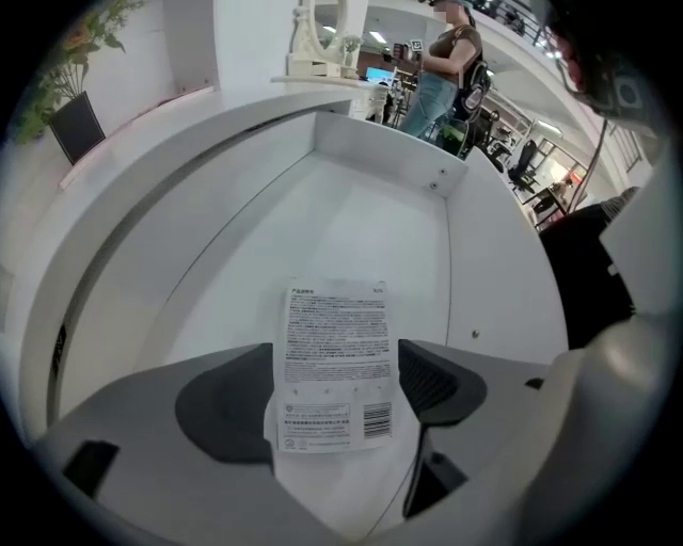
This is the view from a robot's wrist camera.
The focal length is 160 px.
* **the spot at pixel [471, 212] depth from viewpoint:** 17.7 cm
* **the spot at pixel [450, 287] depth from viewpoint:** 17.4 cm
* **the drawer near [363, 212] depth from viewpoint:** 21.1 cm
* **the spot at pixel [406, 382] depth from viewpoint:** 7.5 cm
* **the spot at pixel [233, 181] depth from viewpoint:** 14.9 cm
